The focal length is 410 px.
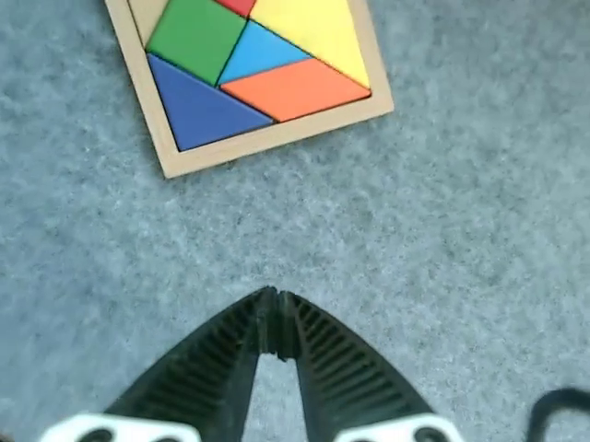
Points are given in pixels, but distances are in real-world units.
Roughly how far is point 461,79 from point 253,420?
0.221 m

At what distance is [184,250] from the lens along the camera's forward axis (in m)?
0.218

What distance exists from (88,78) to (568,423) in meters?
0.343

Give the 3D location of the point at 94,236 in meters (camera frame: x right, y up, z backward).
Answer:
(-0.108, -0.007, -0.211)

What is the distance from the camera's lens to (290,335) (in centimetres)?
11.4

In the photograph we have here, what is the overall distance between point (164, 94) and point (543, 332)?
0.256m

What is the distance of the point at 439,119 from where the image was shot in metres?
0.232

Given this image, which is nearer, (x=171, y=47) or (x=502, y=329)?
(x=171, y=47)

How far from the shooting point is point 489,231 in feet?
0.800

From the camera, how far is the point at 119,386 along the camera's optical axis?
0.219 m

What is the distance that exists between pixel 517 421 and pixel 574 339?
6.2 cm

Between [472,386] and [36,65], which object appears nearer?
[36,65]

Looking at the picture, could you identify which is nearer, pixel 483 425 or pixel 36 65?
pixel 36 65

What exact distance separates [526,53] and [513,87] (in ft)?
0.068

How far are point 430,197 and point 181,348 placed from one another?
6.96 inches

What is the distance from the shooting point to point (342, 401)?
0.278ft

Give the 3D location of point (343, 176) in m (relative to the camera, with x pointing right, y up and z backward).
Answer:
(0.020, 0.025, -0.227)

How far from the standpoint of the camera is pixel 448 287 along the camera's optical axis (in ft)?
0.796

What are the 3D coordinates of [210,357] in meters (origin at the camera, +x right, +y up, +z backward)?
(-0.022, -0.031, -0.095)

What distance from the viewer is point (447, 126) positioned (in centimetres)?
23.3

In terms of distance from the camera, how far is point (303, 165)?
0.733ft
